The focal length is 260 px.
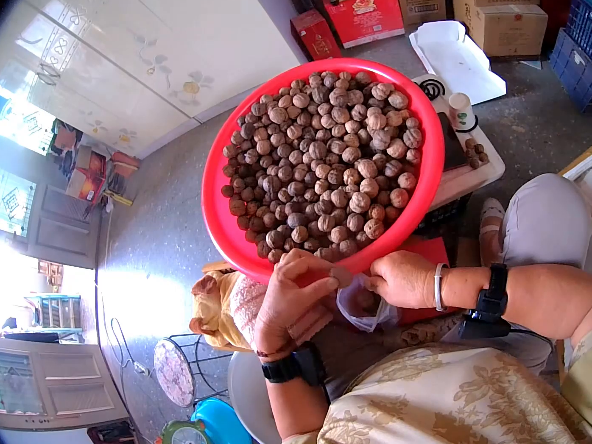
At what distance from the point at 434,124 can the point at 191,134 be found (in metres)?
1.63

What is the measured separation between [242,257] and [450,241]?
0.64 metres

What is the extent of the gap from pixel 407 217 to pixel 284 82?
478 millimetres

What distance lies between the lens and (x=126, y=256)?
1689 millimetres

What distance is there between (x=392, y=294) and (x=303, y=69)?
0.57 meters

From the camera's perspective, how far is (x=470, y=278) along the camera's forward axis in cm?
24.4

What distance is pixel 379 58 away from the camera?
1107 mm

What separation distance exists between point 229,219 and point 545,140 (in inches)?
45.89

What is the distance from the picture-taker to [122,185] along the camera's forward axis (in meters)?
2.09

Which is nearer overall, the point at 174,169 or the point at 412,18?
the point at 412,18

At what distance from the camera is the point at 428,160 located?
388mm

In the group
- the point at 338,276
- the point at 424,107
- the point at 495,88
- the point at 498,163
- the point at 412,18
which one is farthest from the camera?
the point at 412,18

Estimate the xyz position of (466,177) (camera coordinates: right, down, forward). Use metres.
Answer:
(0.377, -0.105, 0.492)

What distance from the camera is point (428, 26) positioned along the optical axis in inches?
35.73

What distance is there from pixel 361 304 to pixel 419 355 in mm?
173

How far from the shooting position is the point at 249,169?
63.5 centimetres

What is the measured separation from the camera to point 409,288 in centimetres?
28.9

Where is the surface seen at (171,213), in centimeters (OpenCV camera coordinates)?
(-76.7, -5.5, 147.3)

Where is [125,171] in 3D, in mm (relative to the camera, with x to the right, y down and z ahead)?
(-1680, -490, 2119)

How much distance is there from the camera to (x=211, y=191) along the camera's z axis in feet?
1.98

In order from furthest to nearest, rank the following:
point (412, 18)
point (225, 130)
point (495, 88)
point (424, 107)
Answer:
point (412, 18) → point (495, 88) → point (225, 130) → point (424, 107)

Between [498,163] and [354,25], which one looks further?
[354,25]

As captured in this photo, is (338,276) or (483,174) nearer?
(338,276)
